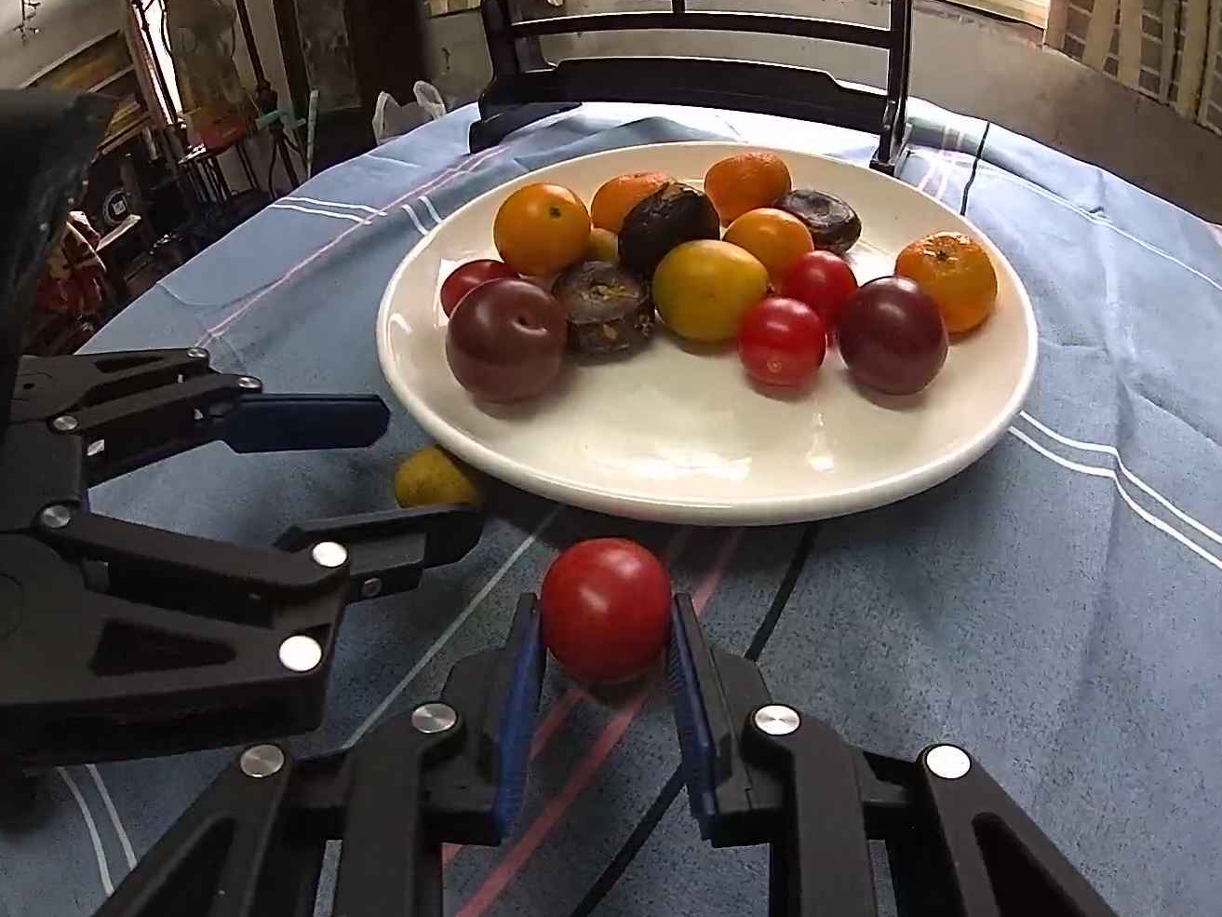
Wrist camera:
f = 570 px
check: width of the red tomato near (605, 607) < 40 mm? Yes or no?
yes
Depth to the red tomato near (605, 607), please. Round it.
Somewhere near 11 cm.
